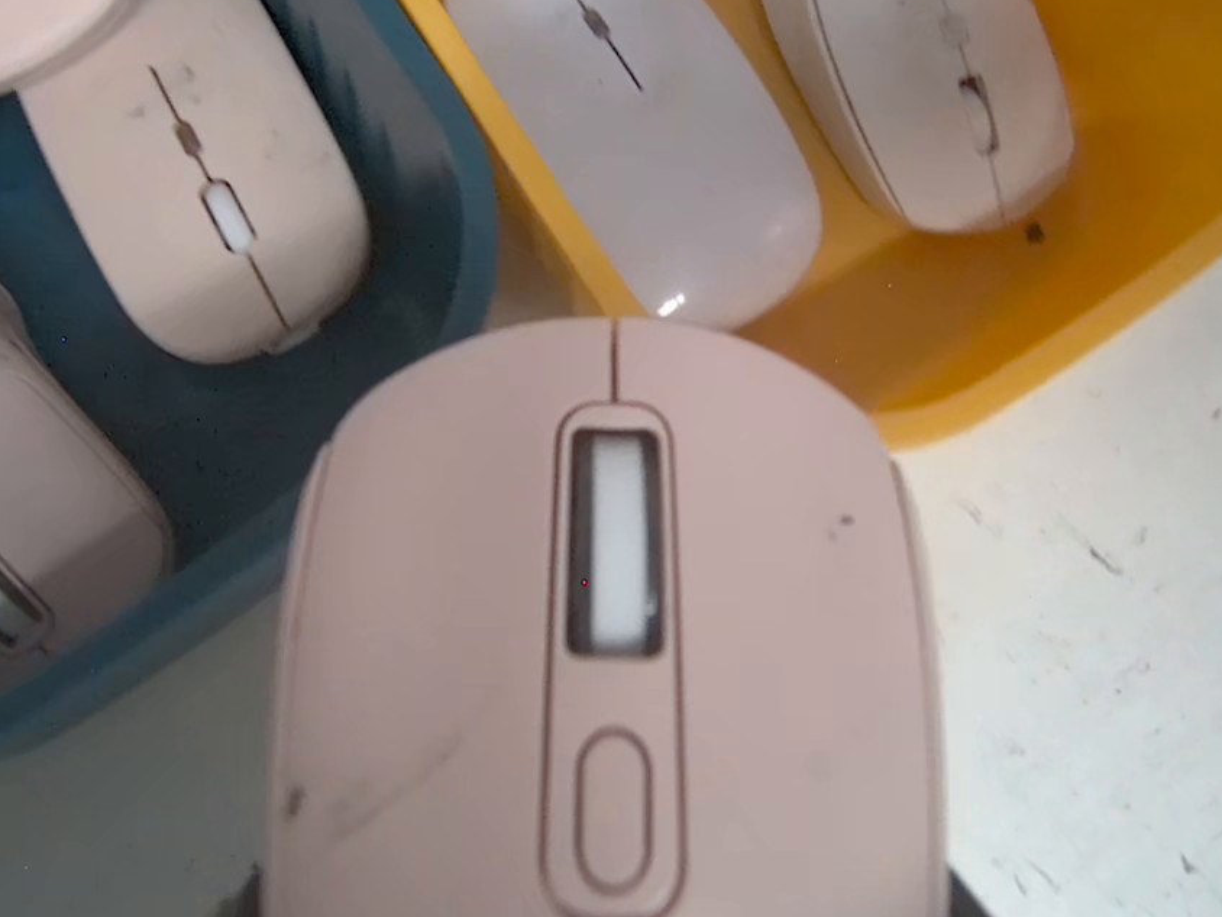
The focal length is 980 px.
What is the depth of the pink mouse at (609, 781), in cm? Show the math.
True span ≈ 5.3 cm
Opposite edges: (272, 781), (938, 781)
Apparent span = 938 - 272 = 666 px
Depth = focal length · true span / apparent span = 980 · 5.3 / 666 = 7.8 cm
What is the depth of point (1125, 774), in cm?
20.5
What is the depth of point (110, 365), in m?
0.21
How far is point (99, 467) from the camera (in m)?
0.18
